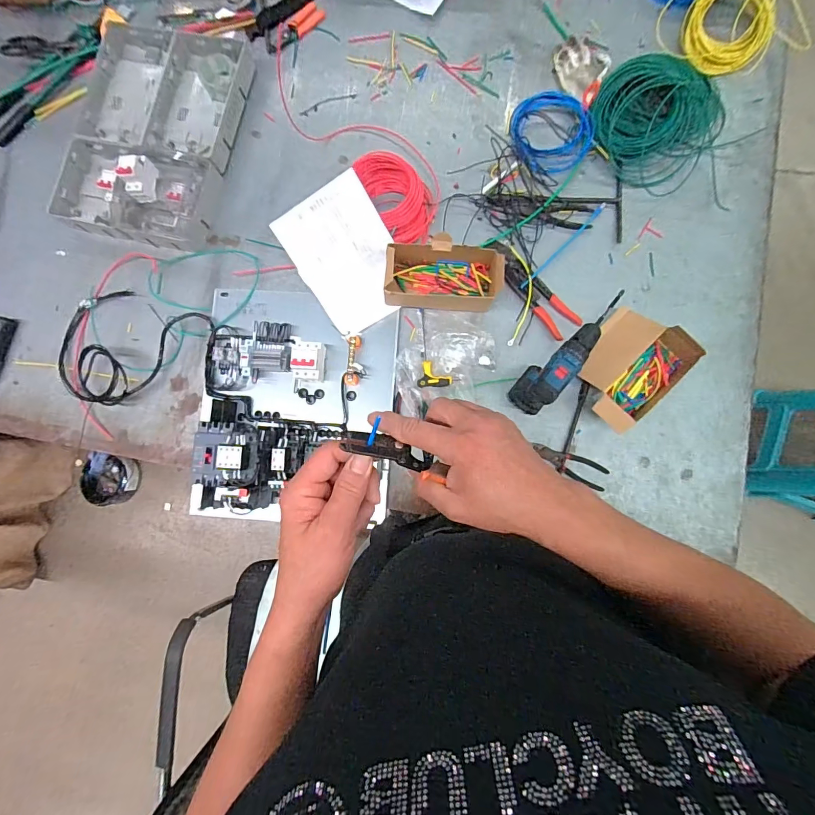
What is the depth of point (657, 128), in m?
0.798
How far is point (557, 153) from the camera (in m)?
0.883
